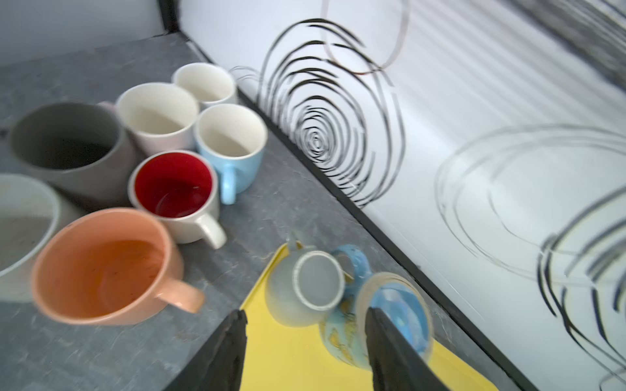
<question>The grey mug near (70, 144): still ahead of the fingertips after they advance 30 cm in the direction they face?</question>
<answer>No.</answer>
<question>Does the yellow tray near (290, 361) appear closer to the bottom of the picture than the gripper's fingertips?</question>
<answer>Yes.</answer>
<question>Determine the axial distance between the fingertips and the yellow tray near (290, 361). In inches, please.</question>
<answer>3.5</answer>
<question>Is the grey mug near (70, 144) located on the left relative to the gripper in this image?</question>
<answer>Yes.</answer>
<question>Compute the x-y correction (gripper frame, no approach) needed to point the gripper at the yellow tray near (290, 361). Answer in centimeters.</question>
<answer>1.7 to the left; 19.9 down</answer>
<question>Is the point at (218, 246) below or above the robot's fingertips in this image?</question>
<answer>Above.</answer>
